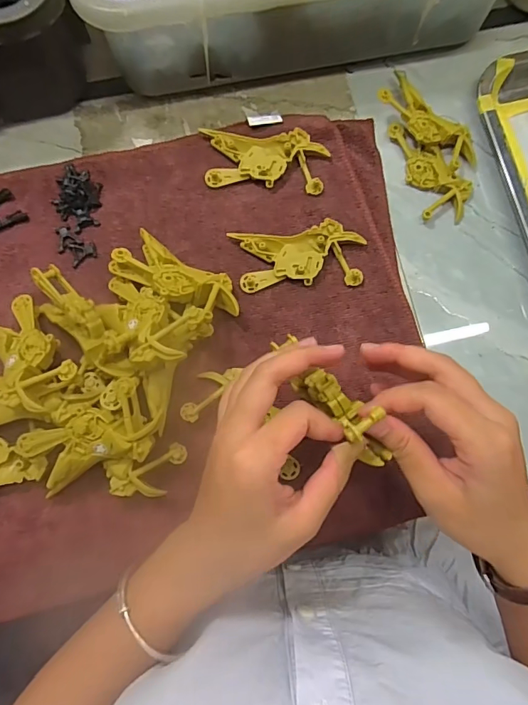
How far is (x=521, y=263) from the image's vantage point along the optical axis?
370 mm

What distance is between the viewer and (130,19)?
0.30m

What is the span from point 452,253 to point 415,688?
304mm

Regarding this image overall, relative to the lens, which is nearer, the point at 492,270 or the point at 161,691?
the point at 161,691

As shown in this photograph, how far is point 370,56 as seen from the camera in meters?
0.40

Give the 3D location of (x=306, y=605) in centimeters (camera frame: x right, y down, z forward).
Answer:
(2.7, 15.8, 27.8)

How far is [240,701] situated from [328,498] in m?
0.10

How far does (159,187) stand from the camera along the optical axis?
0.37 m

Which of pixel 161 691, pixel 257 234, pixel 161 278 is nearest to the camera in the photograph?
pixel 161 691

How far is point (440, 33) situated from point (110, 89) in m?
0.29

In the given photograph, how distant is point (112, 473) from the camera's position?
313mm

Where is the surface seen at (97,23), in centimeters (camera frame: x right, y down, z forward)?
(-11.3, -22.3, 30.2)

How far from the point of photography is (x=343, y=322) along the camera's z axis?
13.98 inches

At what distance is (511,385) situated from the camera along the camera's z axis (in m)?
0.36

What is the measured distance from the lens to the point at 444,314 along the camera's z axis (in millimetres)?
365

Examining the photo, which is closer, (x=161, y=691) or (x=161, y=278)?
(x=161, y=691)

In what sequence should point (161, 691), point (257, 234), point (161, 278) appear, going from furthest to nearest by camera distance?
1. point (257, 234)
2. point (161, 278)
3. point (161, 691)

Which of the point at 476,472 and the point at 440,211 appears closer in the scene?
the point at 476,472

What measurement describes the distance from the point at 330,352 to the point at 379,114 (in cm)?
26.6

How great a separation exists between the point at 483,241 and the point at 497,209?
3.3 cm

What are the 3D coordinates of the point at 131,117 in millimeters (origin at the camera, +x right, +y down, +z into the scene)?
(-115, -204, 386)

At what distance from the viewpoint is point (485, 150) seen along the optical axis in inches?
15.18

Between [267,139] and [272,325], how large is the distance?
155 mm
